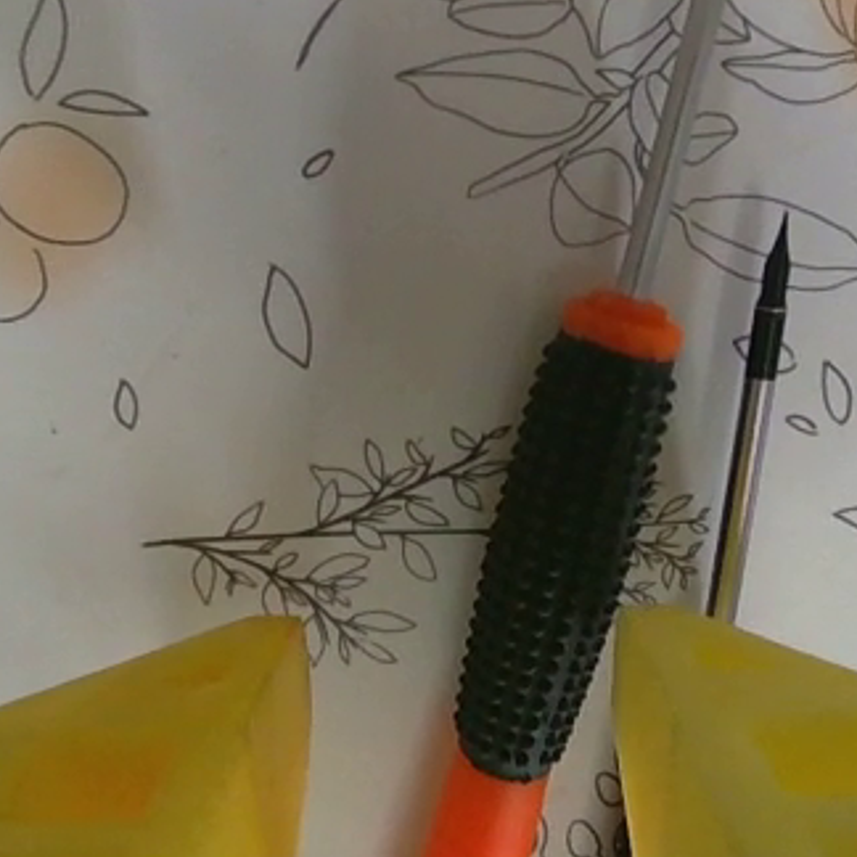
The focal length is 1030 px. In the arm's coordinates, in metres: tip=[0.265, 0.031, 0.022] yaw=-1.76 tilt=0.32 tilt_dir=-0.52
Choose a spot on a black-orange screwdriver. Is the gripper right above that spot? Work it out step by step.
Black-orange screwdriver: at (591, 427)
Spot straight below the gripper: (460, 643)
Error right in the picture ≈ 0.012 m
Error up in the picture ≈ 0.022 m
Picture right, in the arm's axes = (cos(yaw), sin(yaw)) = (cos(-1.76), sin(-1.76)) = (-0.188, -0.982)
Picture up, in the arm's axes = (-sin(yaw), cos(yaw)) = (0.982, -0.188)
Move = error right * picture right + error up * picture up = 0.012 * (-0.188, -0.982) + 0.022 * (0.982, -0.188) = (0.019, -0.016) m
New position = tip + move = (0.265, 0.031) + (0.019, -0.016) = (0.284, 0.015) m
Distance to move = sqrt(0.019^2 + (-0.016)^2) = 0.025 m
Lined up (within 0.02 m)? 0.025 >= 0.02, so no
